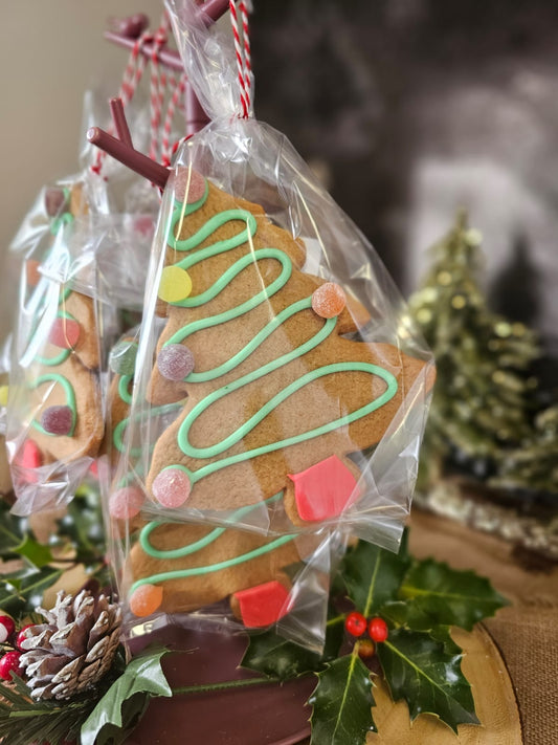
* **dist the pine cone at column 71, row 645 to the blurred christmas tree at column 470, row 364:** 14.0 inches.
* **true distance the surface at column 304, row 185 to the pink candy piece at column 324, row 489:** 5.4 inches.
* **camera depth of the pine cone at column 71, row 645:** 13.8 inches.
* **the surface at column 488, row 350 distance from lens:** 24.0 inches.
* **viewer distance to the pink candy piece at column 324, row 489:** 14.0 inches.
* **the surface at column 454, row 441 to the surface at column 277, row 491 straight line:** 11.8 inches.
